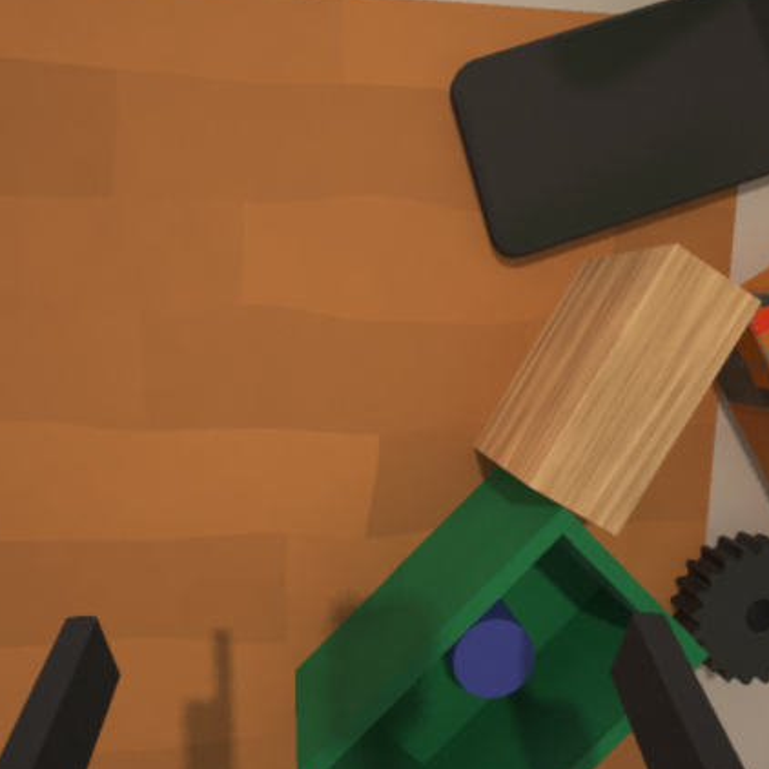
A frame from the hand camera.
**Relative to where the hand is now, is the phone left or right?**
Right

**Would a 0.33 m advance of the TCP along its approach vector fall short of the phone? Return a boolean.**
False

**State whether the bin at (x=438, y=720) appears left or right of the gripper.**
Right

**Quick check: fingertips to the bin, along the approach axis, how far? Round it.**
0.05 m

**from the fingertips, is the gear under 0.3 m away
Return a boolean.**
True

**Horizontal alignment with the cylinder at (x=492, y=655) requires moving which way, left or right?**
Right

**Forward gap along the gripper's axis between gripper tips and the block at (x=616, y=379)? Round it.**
0.07 m

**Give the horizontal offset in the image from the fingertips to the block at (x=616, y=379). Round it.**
Right 0.07 m

